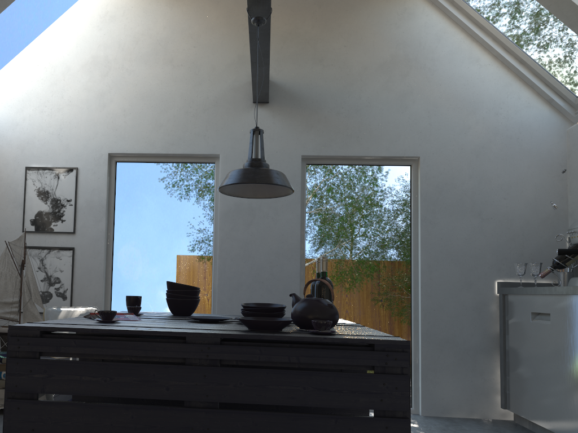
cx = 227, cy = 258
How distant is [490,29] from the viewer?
404 cm

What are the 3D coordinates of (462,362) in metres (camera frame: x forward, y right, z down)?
(3.98, 1.88, 0.84)

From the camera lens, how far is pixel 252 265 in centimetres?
416

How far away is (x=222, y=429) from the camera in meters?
1.79

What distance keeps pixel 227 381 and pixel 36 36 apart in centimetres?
1222

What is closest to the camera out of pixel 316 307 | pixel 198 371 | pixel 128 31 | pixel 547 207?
pixel 198 371

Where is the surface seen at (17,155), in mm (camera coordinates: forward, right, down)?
(4377, -1854, -911)

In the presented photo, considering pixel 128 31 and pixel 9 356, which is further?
pixel 128 31

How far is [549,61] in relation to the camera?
12.7ft

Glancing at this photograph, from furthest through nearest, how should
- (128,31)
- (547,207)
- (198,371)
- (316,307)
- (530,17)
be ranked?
(128,31) → (547,207) → (530,17) → (316,307) → (198,371)

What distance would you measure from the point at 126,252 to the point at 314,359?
2.85m

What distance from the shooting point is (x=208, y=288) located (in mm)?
4266

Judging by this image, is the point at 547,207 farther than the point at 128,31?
No

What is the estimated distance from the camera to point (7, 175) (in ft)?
14.3

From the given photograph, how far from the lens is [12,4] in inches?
435

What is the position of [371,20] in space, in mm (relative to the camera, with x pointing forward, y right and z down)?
(4228, 1247, -2045)

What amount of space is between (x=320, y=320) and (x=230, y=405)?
2.45 ft

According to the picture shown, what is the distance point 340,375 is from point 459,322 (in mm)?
2671

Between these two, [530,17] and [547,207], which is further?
[547,207]

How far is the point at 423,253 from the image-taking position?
13.3ft

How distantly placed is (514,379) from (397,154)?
197 centimetres

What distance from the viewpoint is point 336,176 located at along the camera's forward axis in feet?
13.9

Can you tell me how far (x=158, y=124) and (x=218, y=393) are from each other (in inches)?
120
